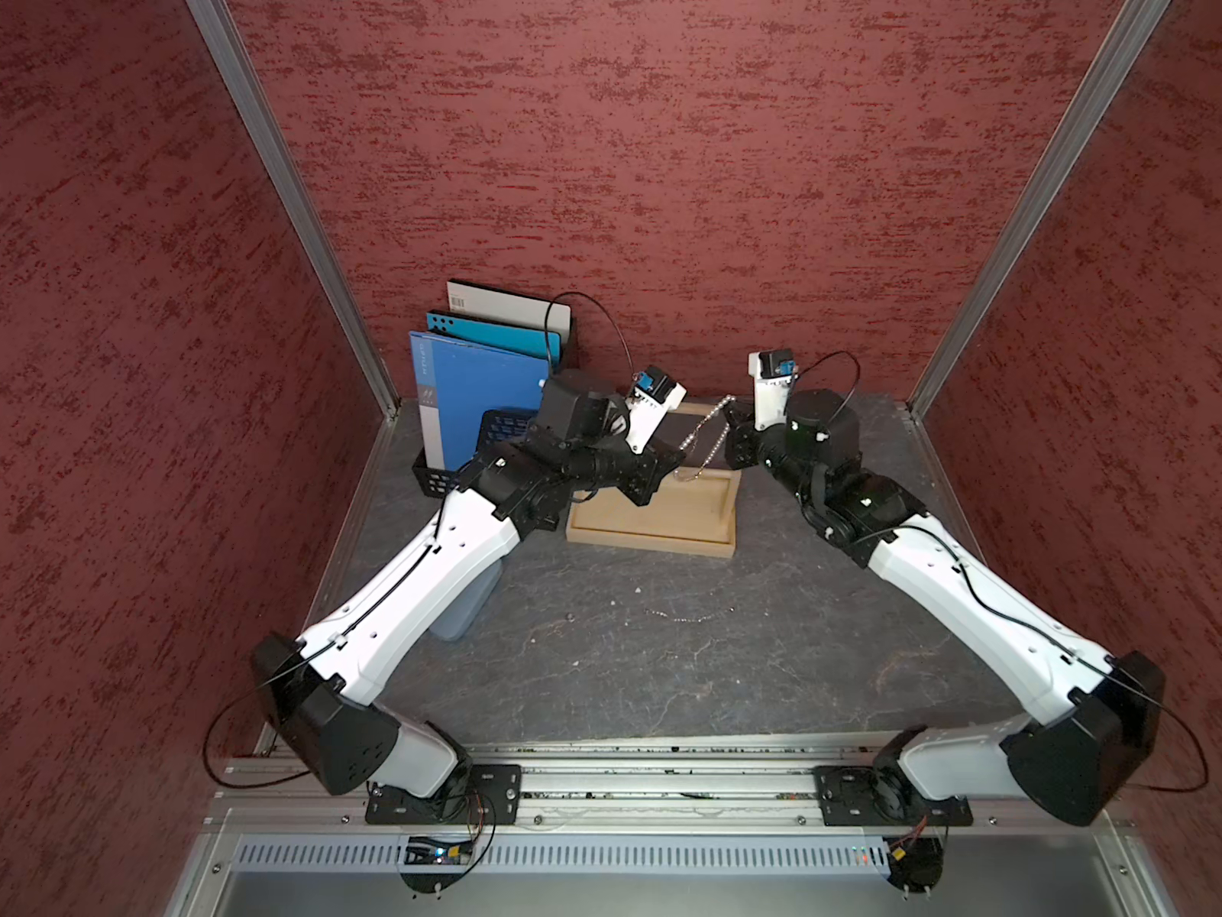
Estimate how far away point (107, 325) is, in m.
0.591
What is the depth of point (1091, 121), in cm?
80.1
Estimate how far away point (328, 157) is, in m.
0.866
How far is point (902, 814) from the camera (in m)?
0.669
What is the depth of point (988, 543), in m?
1.040
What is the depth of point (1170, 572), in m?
0.691
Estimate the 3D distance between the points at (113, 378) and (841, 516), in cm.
78.3
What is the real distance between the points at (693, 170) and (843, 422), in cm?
54.8
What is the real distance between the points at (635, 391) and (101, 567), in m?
0.596
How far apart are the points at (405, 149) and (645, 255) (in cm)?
41.5
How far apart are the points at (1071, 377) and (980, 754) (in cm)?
61.8
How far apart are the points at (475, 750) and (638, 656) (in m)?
0.277
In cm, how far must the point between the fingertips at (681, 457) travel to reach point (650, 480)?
10.9
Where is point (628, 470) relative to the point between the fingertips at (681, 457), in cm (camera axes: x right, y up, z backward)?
-6.8, -1.4, 9.0
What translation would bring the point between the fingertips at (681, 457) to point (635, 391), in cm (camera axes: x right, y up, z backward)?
-5.9, 7.2, 9.8
